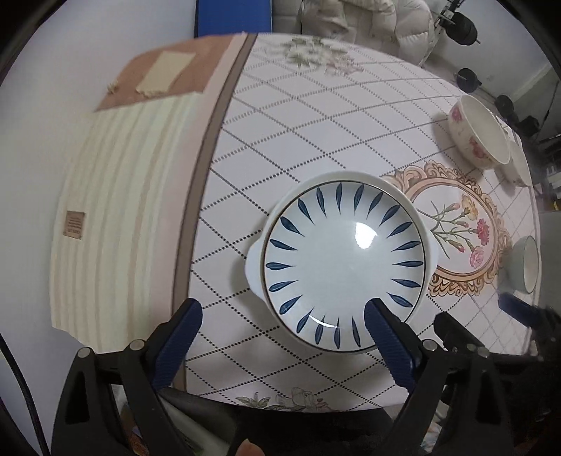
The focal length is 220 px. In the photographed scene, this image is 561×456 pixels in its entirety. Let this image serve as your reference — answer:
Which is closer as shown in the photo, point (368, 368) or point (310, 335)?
point (310, 335)

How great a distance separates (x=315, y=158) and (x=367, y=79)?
0.716 feet

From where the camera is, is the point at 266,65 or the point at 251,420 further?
the point at 266,65

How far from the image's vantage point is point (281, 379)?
0.23 m

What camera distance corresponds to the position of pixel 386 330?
0.09 metres

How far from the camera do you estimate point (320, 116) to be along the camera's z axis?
27.5 centimetres

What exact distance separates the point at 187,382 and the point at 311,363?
0.17 metres

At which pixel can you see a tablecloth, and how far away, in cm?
(133, 175), 26.4 cm

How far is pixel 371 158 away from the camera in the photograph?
0.876 feet

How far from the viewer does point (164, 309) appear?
24.1cm

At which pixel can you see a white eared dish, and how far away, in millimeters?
(252,255), 205 millimeters

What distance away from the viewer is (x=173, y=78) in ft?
0.94

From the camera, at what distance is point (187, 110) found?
10.92 inches

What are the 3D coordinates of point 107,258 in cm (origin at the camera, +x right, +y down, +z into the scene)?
(-26.7, 3.1, 24.8)

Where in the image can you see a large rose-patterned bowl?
(478, 131)

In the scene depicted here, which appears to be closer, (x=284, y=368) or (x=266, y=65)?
(x=284, y=368)

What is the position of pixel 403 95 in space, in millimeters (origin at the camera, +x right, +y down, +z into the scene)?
(224, -265, 286)

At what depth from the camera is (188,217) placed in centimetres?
25.6

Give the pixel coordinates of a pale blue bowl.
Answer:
(528, 268)

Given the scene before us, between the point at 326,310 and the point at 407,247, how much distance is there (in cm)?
11.7

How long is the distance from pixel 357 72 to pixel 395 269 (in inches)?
13.69
